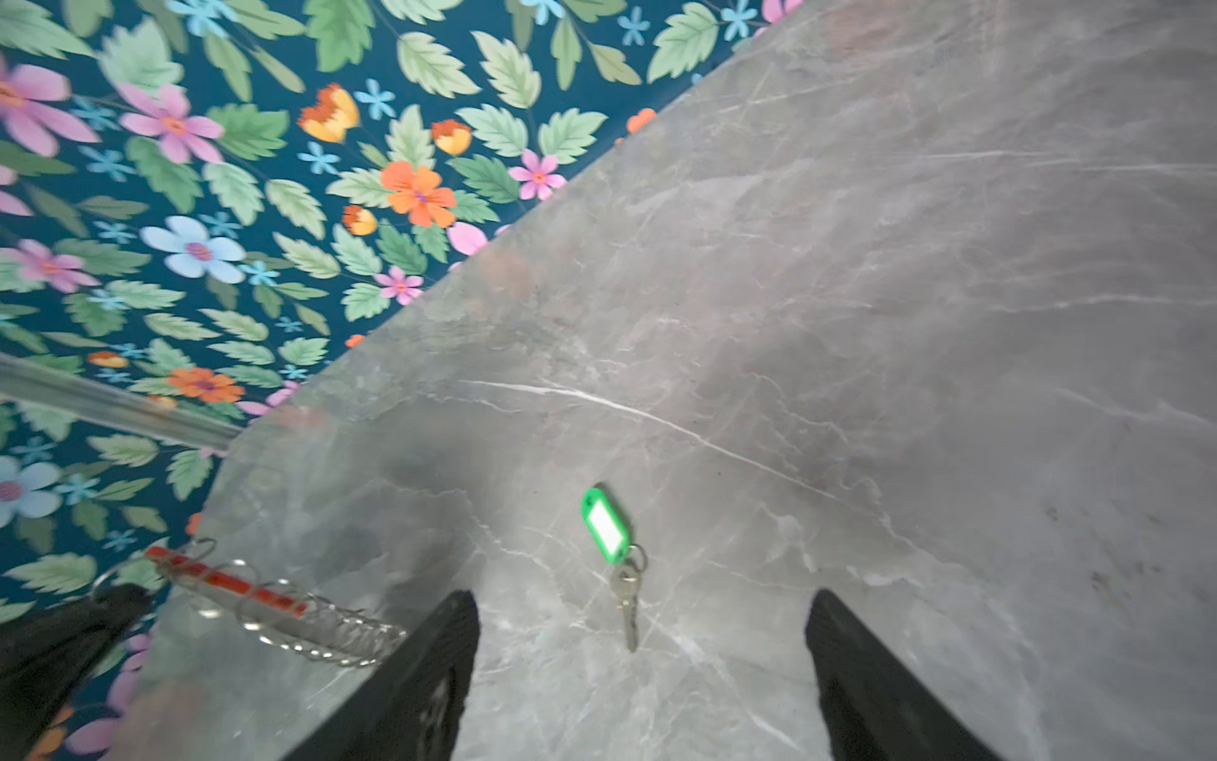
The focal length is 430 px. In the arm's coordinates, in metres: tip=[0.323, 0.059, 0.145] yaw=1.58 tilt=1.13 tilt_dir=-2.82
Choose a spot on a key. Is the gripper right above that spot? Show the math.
Key: at (610, 533)
Going straight down, the gripper lands at: (794, 641)
Gap right in the picture ≈ -0.095 m
Gap up in the picture ≈ 0.053 m
Picture right, in the arm's axes = (cos(yaw), sin(yaw)) = (cos(1.58), sin(1.58)) = (-0.009, 1.000)
Picture up, in the arm's axes = (-sin(yaw), cos(yaw)) = (-1.000, -0.009)
Move = gap right × picture right + gap up × picture up = -0.095 × (-0.009, 1.000) + 0.053 × (-1.000, -0.009) = (-0.052, -0.095) m
New position = tip + move = (0.323, 0.059) + (-0.052, -0.095) = (0.271, -0.036) m
Distance to move = √((-0.052)² + (-0.095)²) = 0.108 m
Lined up (within 0.02 m)? 0.108 ≥ 0.02, so no
